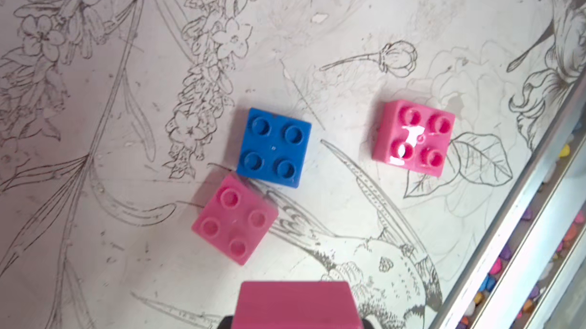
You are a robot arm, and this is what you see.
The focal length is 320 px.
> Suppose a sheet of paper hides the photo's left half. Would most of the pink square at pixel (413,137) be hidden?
No.
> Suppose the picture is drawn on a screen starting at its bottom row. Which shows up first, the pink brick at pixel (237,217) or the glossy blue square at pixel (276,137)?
The pink brick.
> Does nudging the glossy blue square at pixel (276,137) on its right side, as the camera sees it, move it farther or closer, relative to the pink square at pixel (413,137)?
Farther.
